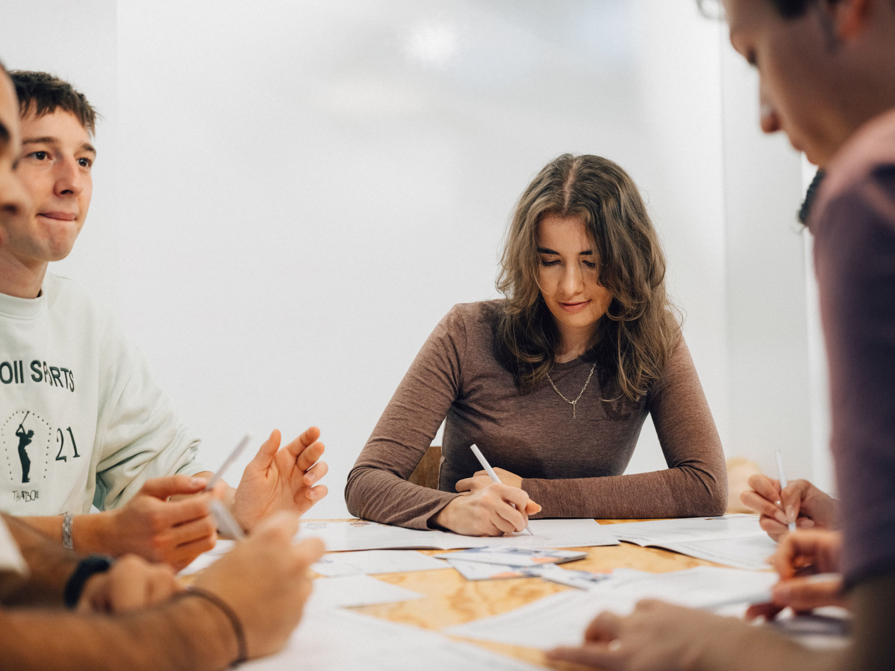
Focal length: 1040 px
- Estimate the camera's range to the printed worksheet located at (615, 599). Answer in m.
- 0.919 meters
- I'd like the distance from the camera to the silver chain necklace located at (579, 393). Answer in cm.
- 156.5 centimeters
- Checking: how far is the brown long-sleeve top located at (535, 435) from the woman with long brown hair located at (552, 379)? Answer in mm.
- 96 millimeters
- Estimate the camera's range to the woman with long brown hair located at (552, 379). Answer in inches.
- 61.8 inches
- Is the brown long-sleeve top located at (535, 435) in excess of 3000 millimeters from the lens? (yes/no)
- no
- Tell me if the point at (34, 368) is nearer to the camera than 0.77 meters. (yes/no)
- no
